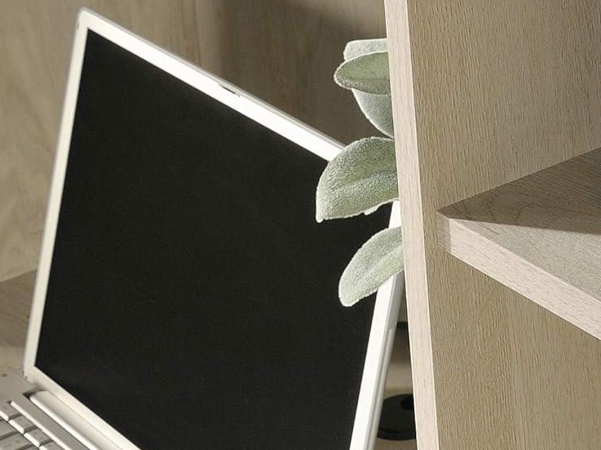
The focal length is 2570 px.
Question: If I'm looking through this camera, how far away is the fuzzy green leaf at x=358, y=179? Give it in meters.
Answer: 1.177 meters

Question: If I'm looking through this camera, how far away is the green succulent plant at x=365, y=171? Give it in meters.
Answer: 1.179 meters

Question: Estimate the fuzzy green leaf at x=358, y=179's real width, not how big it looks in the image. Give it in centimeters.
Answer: 3.0 centimeters

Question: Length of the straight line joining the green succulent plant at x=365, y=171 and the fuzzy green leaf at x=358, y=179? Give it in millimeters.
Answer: 5 millimeters

